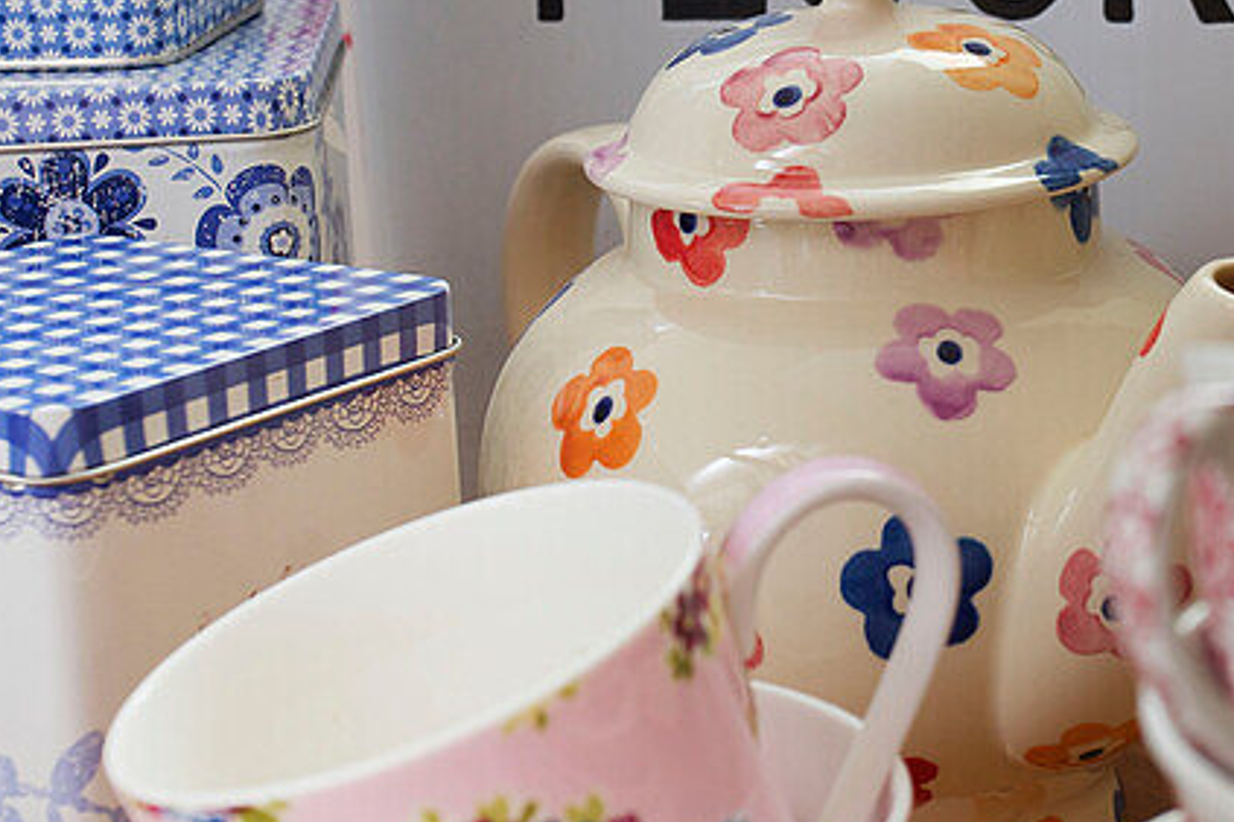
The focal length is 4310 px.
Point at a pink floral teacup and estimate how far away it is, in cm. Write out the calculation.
Pixel: (509, 727)
Edge pixels: (129, 811), (946, 631)
Span in the image = √((946 − 129)² + (811 − 631)²) = 837 px
Physical span ≈ 12.9 cm
Depth = focal length × physical span / span in the image = 4310 × 12.9 / 837 = 66.4 cm
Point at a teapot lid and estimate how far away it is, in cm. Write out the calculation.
Pixel: (864, 100)
Edge pixels: (634, 112), (1127, 123)
Span in the image = √((1127 − 634)² + (123 − 112)²) = 493 px
Physical span ≈ 9.3 cm
Depth = focal length × physical span / span in the image = 4310 × 9.3 / 493 = 81.3 cm
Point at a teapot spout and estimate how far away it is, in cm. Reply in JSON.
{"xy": [1083, 505], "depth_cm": 79.0}
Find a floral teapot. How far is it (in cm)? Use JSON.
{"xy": [897, 348], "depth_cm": 79.7}
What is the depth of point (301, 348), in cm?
77.1
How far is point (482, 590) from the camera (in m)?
0.725
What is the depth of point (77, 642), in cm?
73.8
